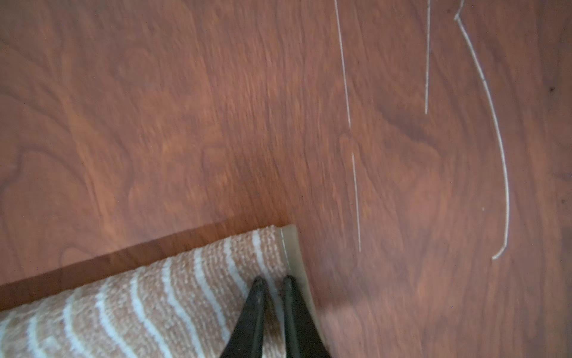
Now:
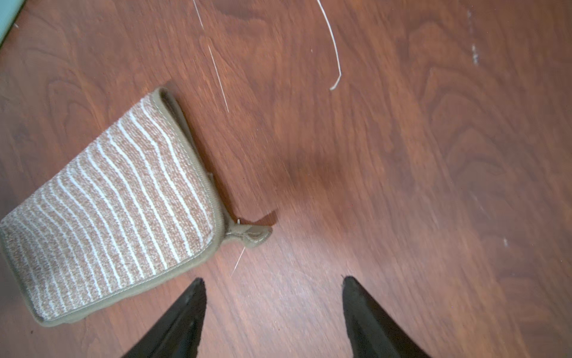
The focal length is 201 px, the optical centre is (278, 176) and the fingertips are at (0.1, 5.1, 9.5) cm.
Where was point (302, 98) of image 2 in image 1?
[459, 259]
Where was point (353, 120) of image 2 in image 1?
[506, 298]
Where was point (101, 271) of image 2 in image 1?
out of view
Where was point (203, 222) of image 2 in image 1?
out of view
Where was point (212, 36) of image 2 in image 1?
[362, 143]
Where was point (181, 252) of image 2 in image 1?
out of view
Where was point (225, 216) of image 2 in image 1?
out of view
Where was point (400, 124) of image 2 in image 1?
[547, 312]
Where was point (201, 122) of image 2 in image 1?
[313, 256]
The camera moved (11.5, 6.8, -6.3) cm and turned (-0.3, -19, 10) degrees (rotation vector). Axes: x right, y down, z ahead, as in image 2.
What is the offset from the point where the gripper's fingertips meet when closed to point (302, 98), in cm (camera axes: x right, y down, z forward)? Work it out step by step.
Match in image 1: (459, 259)
Lens distortion: small
Without the rotation = (459, 259) rotated by (0.3, 19, -10) degrees = (663, 245)
Shift in x = 663 − 302 = 361 px
Pixels from centre = 663 − 278 = 385 px
Depth = (focal length × move right − pixels from centre × move ahead) ÷ shift = (201 × 11.5 − 385 × (-6.3)) ÷ 361 = (2311.5 − (-2425.5)) ÷ 361 = 4737 ÷ 361 = 13.1 cm
Right of the camera ≈ 1.6 cm
Down from the camera ≈ -4.8 cm
Offset = (right, down, depth) − fingertips = (1.6, -4.8, 13.1) − (0.1, 5.1, 9.5) = (1.5, -9.9, 3.6) cm
Between the fingers? no
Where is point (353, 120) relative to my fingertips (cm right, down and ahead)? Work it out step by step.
Match in image 1: (506, 298)
Lens distortion: small
Without the rotation = (506, 298) rotated by (0.3, 19, -10) degrees = (807, 309)
Shift in x = 807 − 353 = 454 px
Pixels from centre = 807 − 278 = 529 px
Depth = (focal length × move right − pixels from centre × move ahead) ÷ shift = (201 × 11.5 − 529 × (-6.3)) ÷ 454 = (2311.5 − (-3332.7)) ÷ 454 = 5644.2 ÷ 454 = 12.4 cm
Right of the camera ≈ 4.7 cm
Down from the camera ≈ -3.2 cm
Offset = (right, down, depth) − fingertips = (4.7, -3.2, 12.4) − (0.1, 5.1, 9.5) = (4.6, -8.3, 2.9) cm
Between the fingers? no
